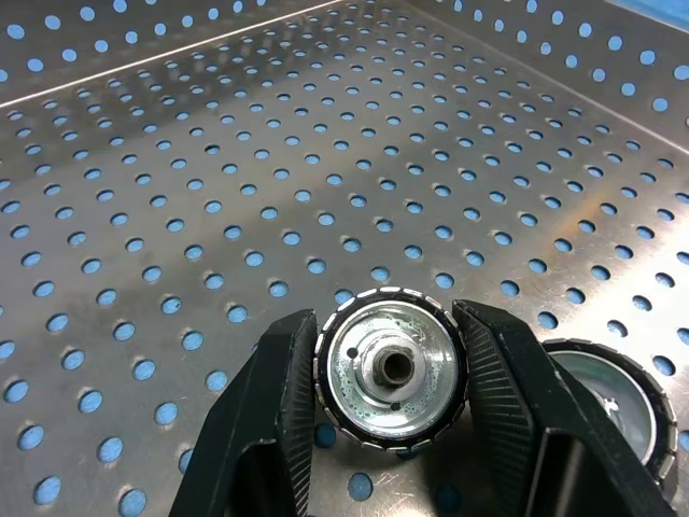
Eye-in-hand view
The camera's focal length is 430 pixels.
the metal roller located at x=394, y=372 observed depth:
10.5 cm
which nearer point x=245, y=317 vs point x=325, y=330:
point x=325, y=330
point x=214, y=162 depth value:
19.4 cm
